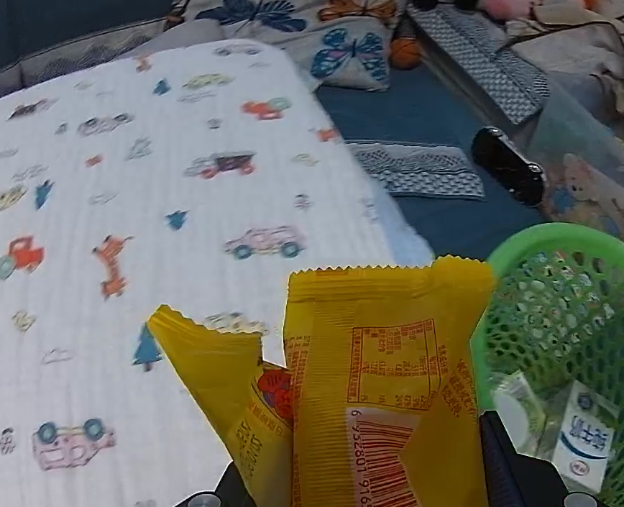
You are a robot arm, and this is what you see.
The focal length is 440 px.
I need to know if the spot at (366, 88) is closer than 700 mm to the camera. True or false?
false

Between the spot at (435, 85) and the spot at (436, 383), how far is it? (in millimetres) Digits only.
1117

Quick one: the spot at (61, 275) nearer the lens than the spot at (118, 125)? True or false?
true

camera to the spot at (436, 383) distance pls
(in millimetres) Digits only.
102

